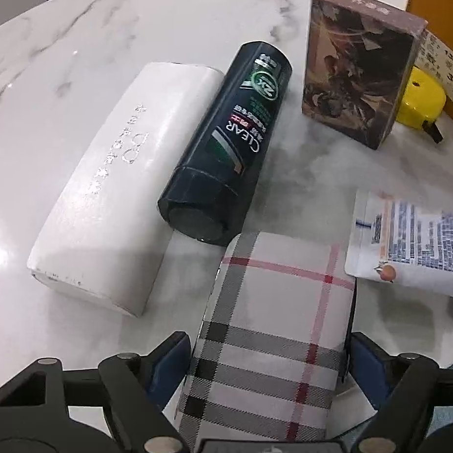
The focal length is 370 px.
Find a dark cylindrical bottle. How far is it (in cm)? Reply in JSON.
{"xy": [206, 197], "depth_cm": 15.4}
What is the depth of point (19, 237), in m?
0.185
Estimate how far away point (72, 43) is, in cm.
27.4
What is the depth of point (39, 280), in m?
0.159
